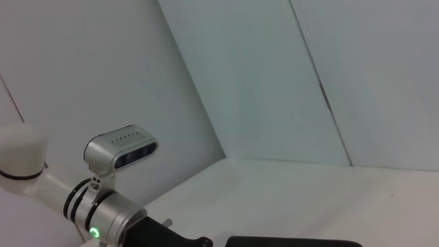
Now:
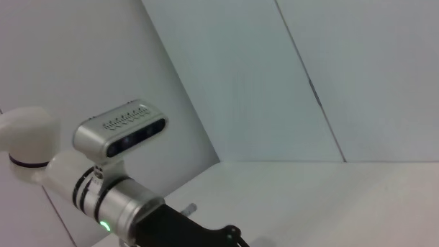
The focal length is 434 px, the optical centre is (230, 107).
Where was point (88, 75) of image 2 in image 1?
[99, 67]
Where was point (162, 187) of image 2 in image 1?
[167, 181]
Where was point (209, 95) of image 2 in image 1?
[218, 92]
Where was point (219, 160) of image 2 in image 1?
[224, 156]
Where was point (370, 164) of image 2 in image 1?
[377, 170]
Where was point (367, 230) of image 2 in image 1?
[372, 236]
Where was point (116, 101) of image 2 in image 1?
[127, 94]
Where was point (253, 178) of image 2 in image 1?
[259, 176]
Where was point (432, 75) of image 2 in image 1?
out of view
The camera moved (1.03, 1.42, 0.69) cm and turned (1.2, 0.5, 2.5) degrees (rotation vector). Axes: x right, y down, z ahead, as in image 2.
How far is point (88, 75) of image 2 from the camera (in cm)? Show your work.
In image 1: (99, 67)
Lens distortion: small
Corrected for the turn = (99, 67) rotated by (-1.2, -0.5, -2.5) degrees = (94, 82)
Parallax in y = 82 − 75 = 7 px, too small to triangulate
Estimated depth ≈ 94.3 cm
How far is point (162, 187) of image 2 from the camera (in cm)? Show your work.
In image 1: (167, 181)
Lens distortion: small
Corrected for the turn = (167, 181) rotated by (-1.2, -0.5, -2.5) degrees = (166, 193)
Parallax in y = 193 − 187 = 6 px, too small to triangulate
Estimated depth ≈ 102.6 cm
